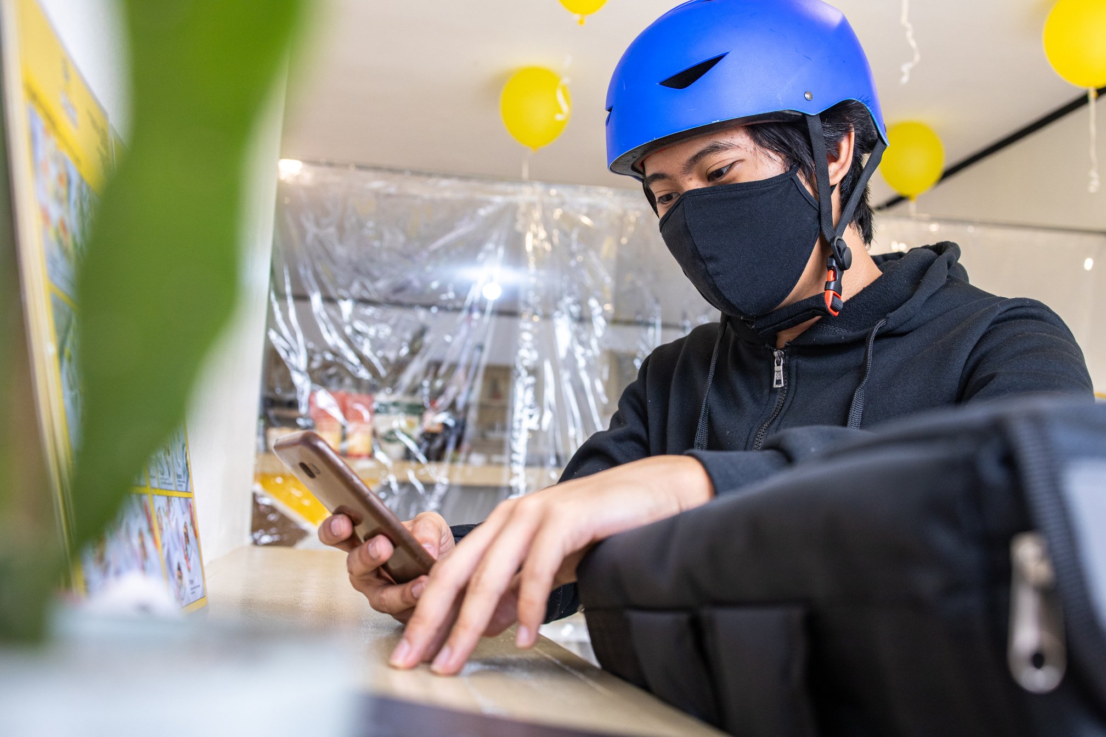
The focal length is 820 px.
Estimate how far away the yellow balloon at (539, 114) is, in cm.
283.2
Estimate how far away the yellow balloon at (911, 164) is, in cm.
320.3
